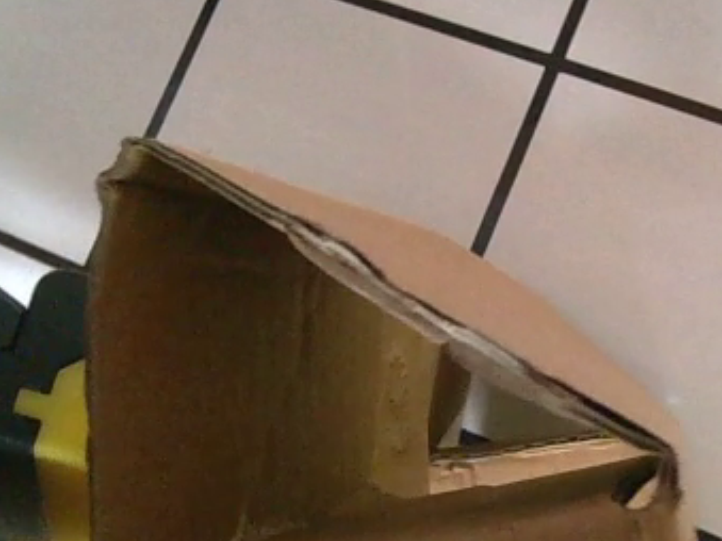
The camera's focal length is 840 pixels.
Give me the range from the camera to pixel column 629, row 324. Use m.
0.205 m.
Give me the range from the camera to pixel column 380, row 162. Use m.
0.228 m.
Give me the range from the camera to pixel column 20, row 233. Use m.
0.248 m.
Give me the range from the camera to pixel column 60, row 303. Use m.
0.121 m.
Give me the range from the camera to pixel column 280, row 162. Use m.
0.234 m.
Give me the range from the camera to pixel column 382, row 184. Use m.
0.226 m.
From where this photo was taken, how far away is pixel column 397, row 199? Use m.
0.225 m.
